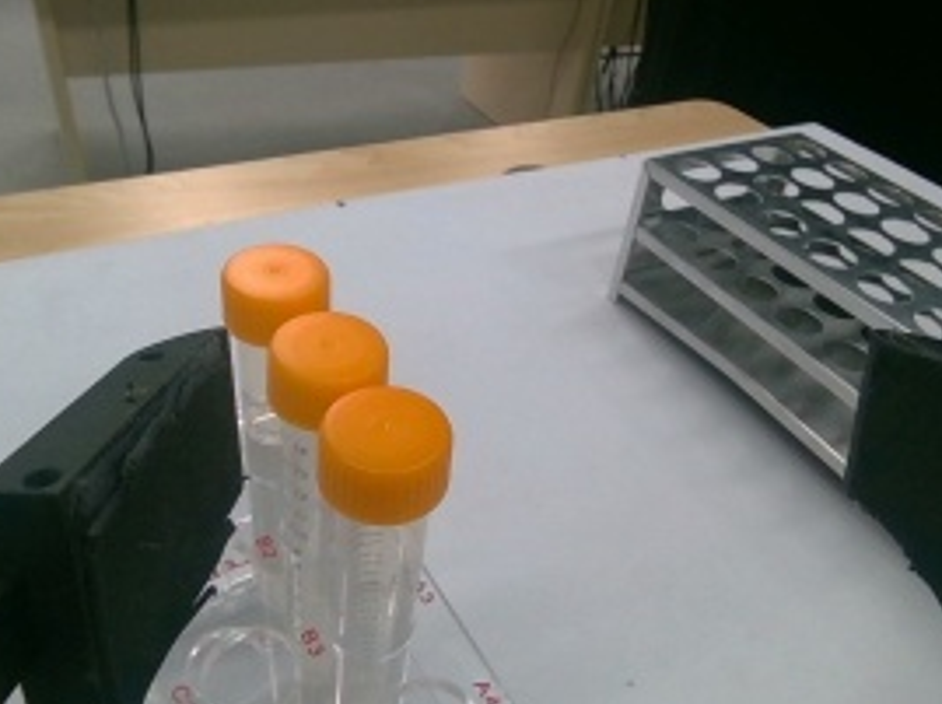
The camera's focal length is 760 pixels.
The perforated metal rack at <789, 250> is fixed. To meet it, should the orange cap at <386, 429> go farther from the camera or closer to the camera? Reply with one of those two words.
farther
So the gripper opens to 0.33 inches. Is the orange cap at <386, 429> too wide for it?
yep
To reach the orange cap at <386, 429>, which vertical direction in the picture must the perforated metal rack at <789, 250> travel?
down
Which way sideways should the perforated metal rack at <789, 250> move so that it sits halfway across the photo horizontally?
left
I need the perforated metal rack at <789, 250> at the orange cap at <386, 429>. Do I move it left or right in the picture?
left
